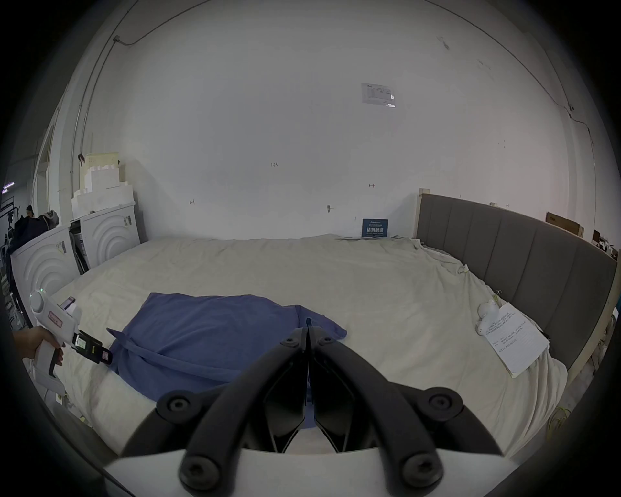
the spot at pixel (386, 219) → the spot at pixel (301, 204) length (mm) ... 571
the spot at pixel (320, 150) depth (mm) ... 1031
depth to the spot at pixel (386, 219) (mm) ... 1161
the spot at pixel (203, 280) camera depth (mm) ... 609
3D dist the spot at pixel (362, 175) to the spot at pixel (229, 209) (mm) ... 908
